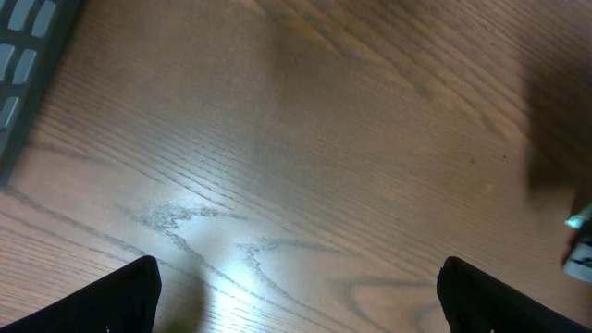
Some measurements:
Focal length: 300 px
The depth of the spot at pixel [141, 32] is 0.264 m.
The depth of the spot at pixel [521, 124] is 0.322 m.
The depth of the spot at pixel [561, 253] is 0.359 m.
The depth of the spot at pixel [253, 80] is 0.283 m.
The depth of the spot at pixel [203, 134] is 0.286 m.
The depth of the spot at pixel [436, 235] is 0.335 m.
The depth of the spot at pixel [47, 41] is 0.231 m.
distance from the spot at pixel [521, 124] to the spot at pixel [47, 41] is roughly 0.449 m
